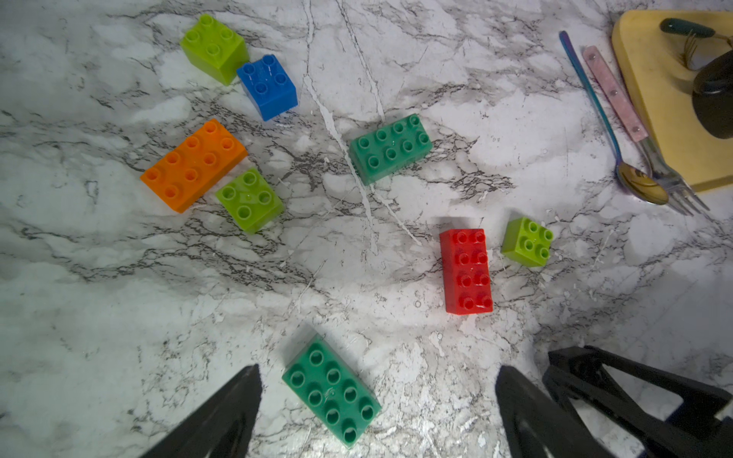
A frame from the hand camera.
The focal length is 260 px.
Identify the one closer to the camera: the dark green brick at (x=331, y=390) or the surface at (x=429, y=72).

The dark green brick at (x=331, y=390)

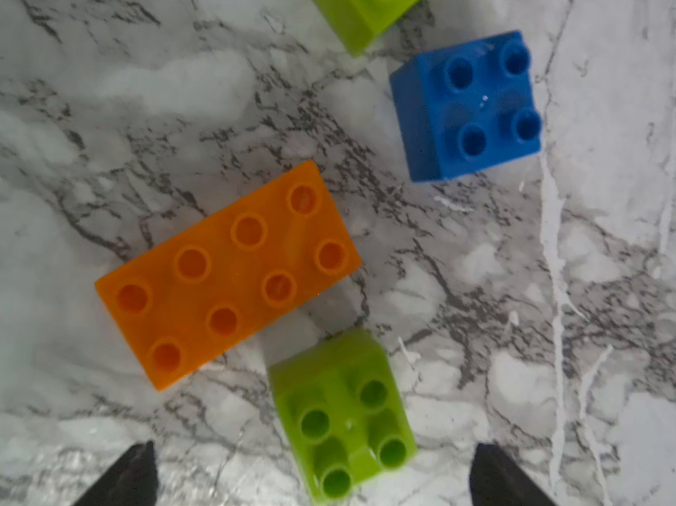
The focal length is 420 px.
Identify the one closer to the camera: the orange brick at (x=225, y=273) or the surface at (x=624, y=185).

The orange brick at (x=225, y=273)

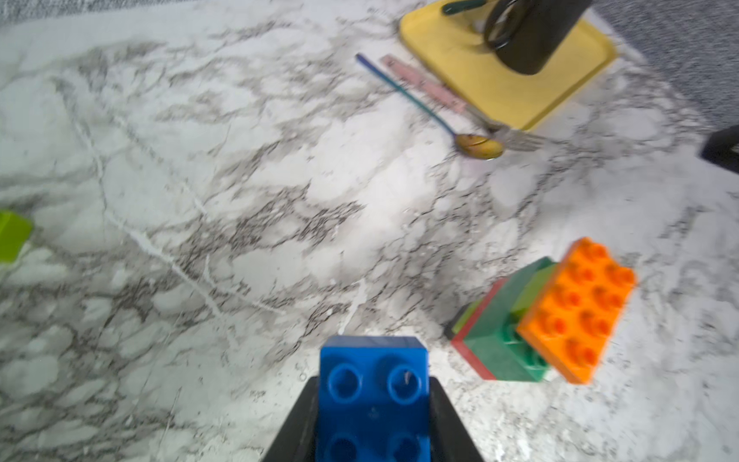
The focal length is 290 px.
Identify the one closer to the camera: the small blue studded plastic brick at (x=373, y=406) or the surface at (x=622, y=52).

The small blue studded plastic brick at (x=373, y=406)

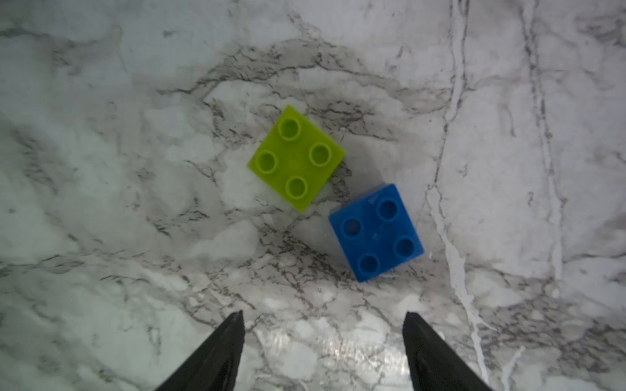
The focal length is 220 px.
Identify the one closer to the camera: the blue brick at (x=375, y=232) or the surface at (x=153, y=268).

The blue brick at (x=375, y=232)

